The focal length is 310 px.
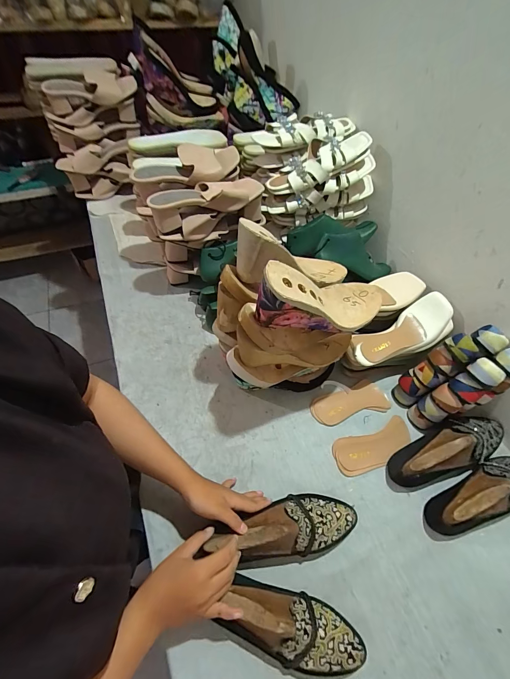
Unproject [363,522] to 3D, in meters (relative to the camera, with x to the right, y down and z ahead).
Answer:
(0.186, 0.314, 0.537)

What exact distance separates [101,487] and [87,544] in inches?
1.62

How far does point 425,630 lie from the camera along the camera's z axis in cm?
46.0

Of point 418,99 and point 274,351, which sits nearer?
point 274,351

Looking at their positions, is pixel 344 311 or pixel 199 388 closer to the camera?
pixel 344 311

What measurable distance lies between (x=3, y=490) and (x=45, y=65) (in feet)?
3.43

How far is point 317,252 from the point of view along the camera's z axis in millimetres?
699

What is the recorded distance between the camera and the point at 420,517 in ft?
1.79

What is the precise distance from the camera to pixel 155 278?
2.671 ft

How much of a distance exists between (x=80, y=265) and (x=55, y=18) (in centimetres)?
97.8

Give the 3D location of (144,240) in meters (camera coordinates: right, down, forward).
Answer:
(-0.304, -0.272, 0.864)

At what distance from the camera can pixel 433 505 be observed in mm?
548

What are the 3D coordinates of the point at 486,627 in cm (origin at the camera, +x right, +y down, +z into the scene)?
(34.4, 42.8, 46.5)

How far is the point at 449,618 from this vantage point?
0.47m

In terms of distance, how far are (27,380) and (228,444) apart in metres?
0.43

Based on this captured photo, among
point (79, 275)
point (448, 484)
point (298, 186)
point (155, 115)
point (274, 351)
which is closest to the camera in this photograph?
point (274, 351)

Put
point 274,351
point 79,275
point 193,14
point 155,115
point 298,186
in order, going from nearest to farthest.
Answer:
point 274,351 → point 298,186 → point 155,115 → point 193,14 → point 79,275

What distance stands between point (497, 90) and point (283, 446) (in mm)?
676

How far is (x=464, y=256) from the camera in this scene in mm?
606

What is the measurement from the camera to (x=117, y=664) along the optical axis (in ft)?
1.07

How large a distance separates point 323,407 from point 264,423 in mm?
129

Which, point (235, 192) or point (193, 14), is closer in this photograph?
point (235, 192)

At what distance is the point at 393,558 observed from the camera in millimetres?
510
